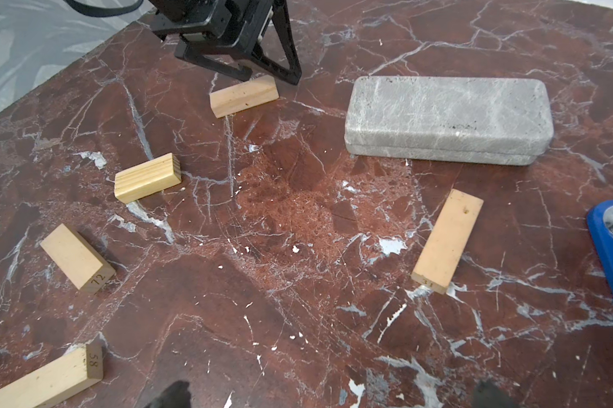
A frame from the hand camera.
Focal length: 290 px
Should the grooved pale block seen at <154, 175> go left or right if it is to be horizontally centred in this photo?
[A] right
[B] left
A
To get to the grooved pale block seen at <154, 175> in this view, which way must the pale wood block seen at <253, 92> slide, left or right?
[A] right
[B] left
B
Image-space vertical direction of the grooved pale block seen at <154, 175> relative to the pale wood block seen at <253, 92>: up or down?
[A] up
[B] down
B
